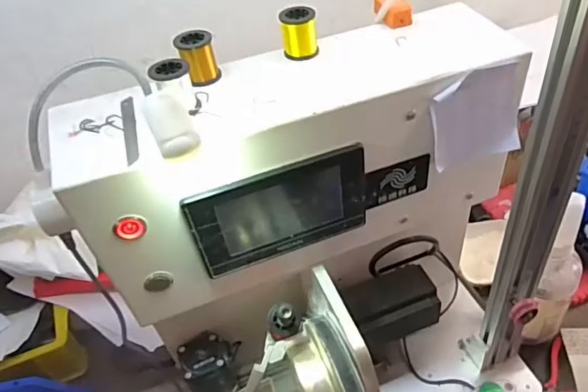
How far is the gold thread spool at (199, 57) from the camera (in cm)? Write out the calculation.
Opposite edges: (190, 29), (205, 86)
Real span ≈ 4.3 cm
Apparent span = √((205 − 190)² + (86 − 29)²) = 59 px
Focal length ≈ 500 px
Distance from the camera = focal length × real span ÷ apparent span = 500 × 4.3 ÷ 59 = 36.4 cm
